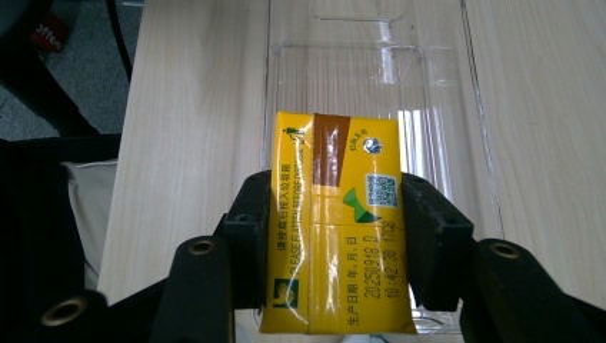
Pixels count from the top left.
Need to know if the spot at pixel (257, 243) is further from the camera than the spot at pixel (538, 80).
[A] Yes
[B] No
[B] No
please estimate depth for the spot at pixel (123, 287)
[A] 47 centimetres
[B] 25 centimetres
[B] 25 centimetres
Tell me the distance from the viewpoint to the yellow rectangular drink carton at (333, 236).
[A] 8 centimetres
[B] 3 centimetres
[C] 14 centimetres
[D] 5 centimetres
[A] 8 centimetres
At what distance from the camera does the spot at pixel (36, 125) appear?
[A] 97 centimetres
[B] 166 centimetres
[A] 97 centimetres
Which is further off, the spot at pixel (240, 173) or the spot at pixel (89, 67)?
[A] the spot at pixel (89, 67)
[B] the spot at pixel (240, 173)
[A] the spot at pixel (89, 67)
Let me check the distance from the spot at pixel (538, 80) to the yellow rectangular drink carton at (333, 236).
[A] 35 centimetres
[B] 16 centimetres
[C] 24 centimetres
[A] 35 centimetres
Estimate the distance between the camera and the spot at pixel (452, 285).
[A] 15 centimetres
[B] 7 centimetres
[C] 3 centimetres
[B] 7 centimetres
